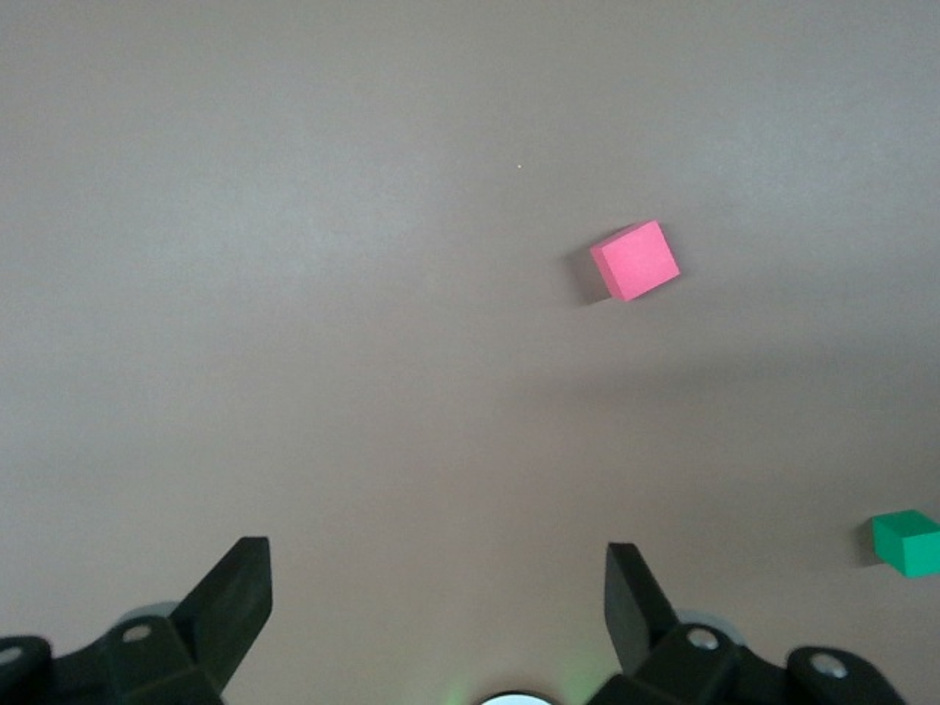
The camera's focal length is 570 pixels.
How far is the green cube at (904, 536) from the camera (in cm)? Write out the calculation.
Real size ~ 7.4 cm
Endpoints: (904, 511), (904, 576)
Size in pixels = 576 - 511 = 65 px
Distance from the camera = focal length * real size / size in pixels = 570 * 7.4 / 65 = 64.9 cm
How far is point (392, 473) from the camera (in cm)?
66.5
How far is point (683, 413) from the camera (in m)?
0.644
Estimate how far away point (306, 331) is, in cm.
63.5
